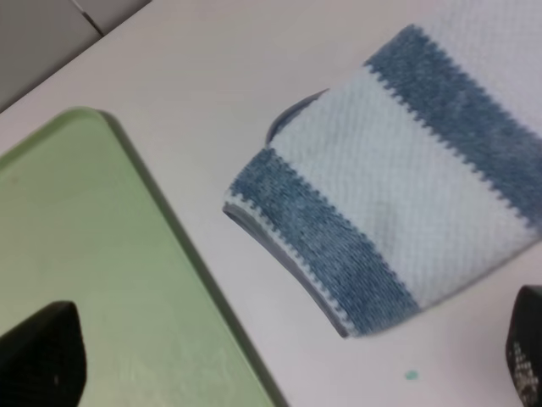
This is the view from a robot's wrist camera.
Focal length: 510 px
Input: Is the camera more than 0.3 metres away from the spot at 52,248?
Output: Yes.
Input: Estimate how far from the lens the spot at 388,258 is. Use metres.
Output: 0.363
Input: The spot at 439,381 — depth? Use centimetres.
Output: 36.0
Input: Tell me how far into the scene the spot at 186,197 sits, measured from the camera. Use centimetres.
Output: 44.0
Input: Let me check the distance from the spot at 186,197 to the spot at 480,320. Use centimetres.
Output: 24.7
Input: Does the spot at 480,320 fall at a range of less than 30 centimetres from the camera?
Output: No.
